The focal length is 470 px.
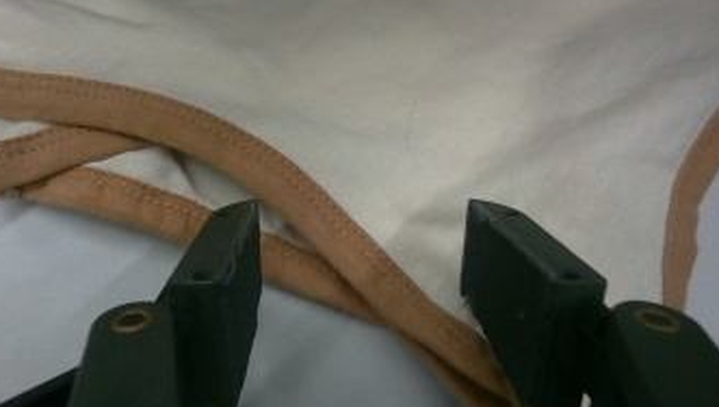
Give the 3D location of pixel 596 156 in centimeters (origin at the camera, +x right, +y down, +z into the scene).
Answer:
(6.6, -1.3, 13.6)

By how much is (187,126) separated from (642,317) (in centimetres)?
10.3

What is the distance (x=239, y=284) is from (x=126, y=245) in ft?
0.16

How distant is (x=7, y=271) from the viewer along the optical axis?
0.334ft

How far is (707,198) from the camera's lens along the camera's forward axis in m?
0.14

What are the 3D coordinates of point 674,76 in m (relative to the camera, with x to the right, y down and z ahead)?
(0.099, -0.040, 0.156)

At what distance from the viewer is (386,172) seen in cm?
12.7

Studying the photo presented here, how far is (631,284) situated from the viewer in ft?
0.34

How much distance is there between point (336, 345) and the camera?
0.353ft

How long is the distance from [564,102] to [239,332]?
0.12 metres

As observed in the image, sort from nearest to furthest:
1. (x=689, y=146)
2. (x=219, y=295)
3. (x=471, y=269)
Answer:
(x=219, y=295) → (x=471, y=269) → (x=689, y=146)

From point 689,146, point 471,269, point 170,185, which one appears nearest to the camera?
point 471,269

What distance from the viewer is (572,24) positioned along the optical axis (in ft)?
0.53

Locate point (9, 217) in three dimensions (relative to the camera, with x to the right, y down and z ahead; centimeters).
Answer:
(-8.5, 0.3, 10.7)

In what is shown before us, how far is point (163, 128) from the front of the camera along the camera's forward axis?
0.382 feet

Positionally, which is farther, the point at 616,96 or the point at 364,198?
the point at 616,96

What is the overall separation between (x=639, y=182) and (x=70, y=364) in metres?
0.15

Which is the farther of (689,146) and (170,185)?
(689,146)

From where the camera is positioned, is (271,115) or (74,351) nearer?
(74,351)

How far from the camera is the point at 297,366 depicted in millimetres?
104

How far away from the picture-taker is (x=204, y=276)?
6.8 cm

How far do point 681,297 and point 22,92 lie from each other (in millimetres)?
176

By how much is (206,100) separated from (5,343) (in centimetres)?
7.5
